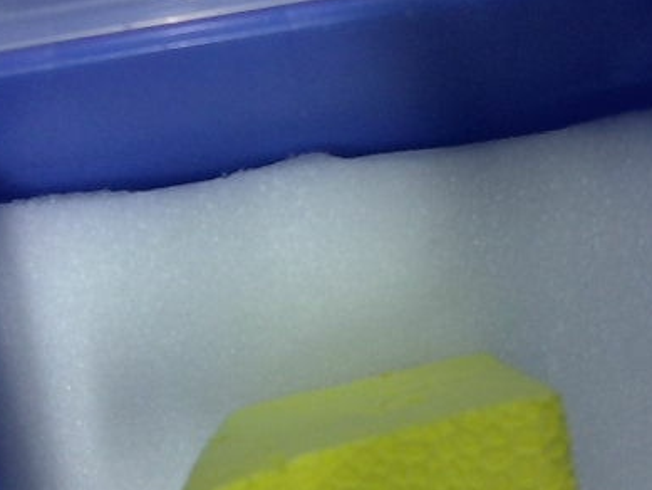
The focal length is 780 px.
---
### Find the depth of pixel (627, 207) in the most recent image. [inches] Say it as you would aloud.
seven inches

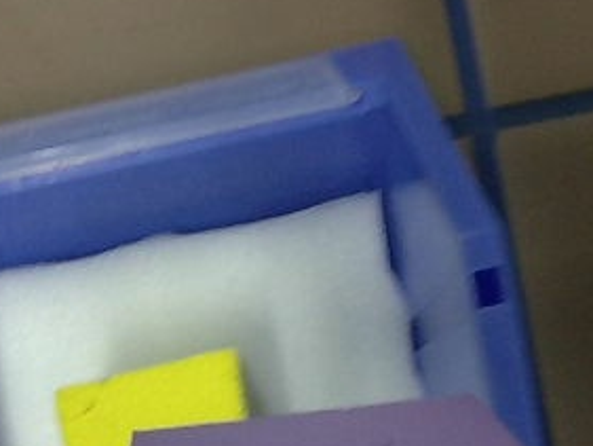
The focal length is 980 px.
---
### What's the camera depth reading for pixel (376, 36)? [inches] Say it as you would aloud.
seventeen inches

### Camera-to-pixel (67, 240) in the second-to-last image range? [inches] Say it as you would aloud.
seven inches

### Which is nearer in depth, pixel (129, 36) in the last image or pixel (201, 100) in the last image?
pixel (201, 100) in the last image

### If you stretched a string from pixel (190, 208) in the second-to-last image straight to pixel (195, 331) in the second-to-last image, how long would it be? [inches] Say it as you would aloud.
one inch

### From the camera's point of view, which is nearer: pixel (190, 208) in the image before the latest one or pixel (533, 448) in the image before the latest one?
pixel (533, 448) in the image before the latest one

